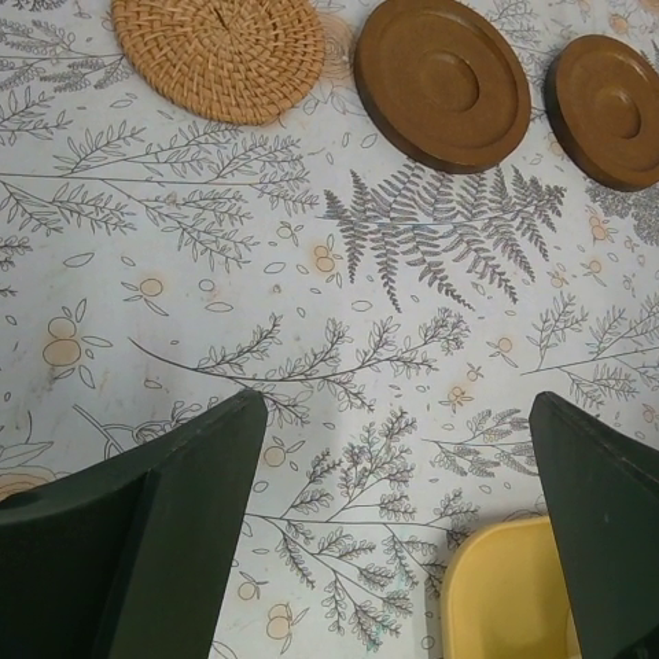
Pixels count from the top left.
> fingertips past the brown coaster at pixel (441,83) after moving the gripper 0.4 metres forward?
Yes.
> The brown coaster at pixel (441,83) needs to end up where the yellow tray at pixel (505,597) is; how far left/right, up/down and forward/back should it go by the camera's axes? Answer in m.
0.028 metres right, 0.272 metres down and 0.048 metres back.
